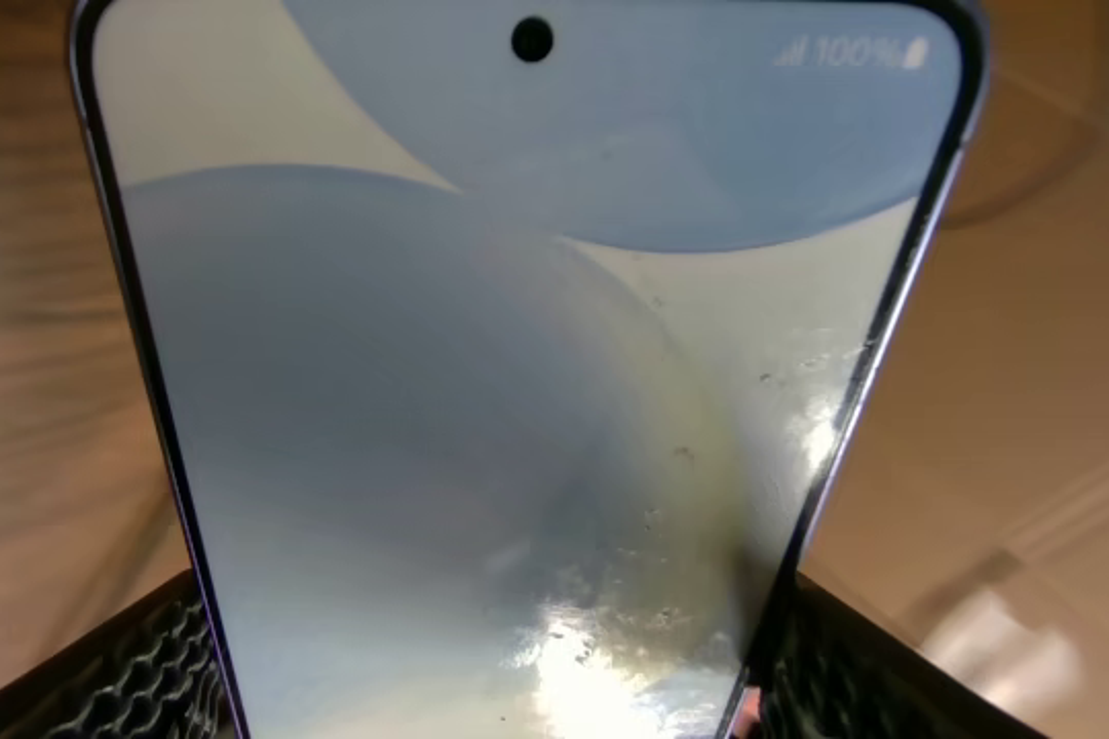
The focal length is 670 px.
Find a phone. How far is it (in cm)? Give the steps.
Pixel: (520, 228)
Opposite edges: (144, 369), (873, 369)
Size in the image = 873 − 144 = 729 px
True size ≈ 7.5 cm
Depth = focal length × true size ÷ size in the image = 670 × 7.5 ÷ 729 = 6.9 cm
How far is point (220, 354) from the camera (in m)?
0.069
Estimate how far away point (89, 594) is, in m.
0.227
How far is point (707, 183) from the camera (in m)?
0.060
